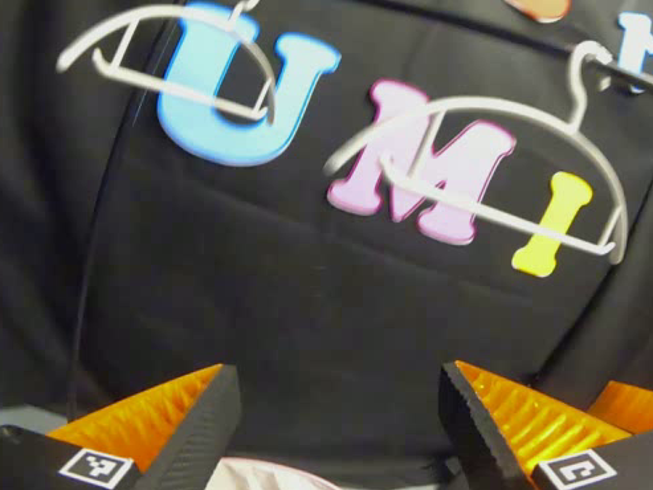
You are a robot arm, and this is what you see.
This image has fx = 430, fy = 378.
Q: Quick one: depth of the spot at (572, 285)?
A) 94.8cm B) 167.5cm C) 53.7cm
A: A)
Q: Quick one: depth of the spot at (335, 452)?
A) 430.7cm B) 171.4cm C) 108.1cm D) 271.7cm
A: C)
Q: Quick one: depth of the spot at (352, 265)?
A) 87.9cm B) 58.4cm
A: A)
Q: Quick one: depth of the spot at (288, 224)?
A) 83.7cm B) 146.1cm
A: A)
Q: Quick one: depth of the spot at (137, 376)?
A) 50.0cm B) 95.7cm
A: B)
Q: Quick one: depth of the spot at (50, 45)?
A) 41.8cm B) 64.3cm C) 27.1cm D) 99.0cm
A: B)
